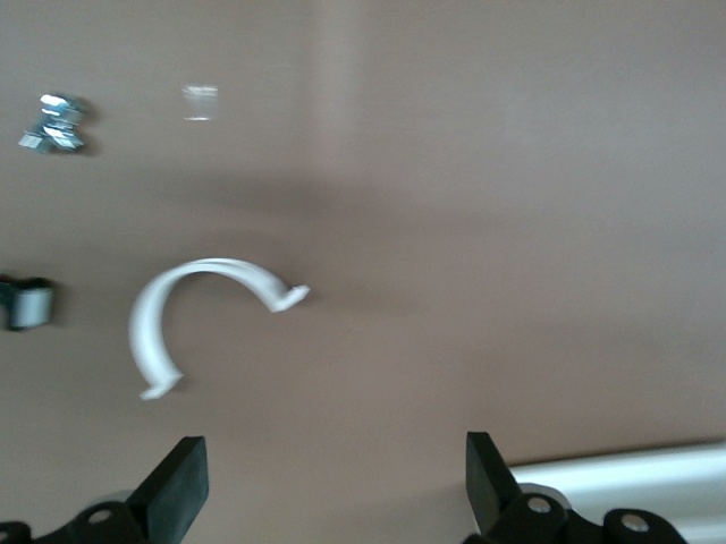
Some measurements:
Measure how much further back the white curved clip near <149, 319> is relative to the spot at <492, 19>. Answer in a sentence. -> Relative to the spot at <492, 19>, the white curved clip near <149, 319> is further back by 81 millimetres.
What's the depth to the spot at <222, 66>? Answer in a sentence. -> The camera sees the spot at <222, 66> at a depth of 376 millimetres.
distance camera the spot at <67, 105>
Answer in a sentence. -> The estimated depth of the spot at <67, 105> from the camera is 385 millimetres.
Is the spot at <591, 49> at less than 200 millimetres from the camera? Write 1 for yes and 0 for no. -> 0
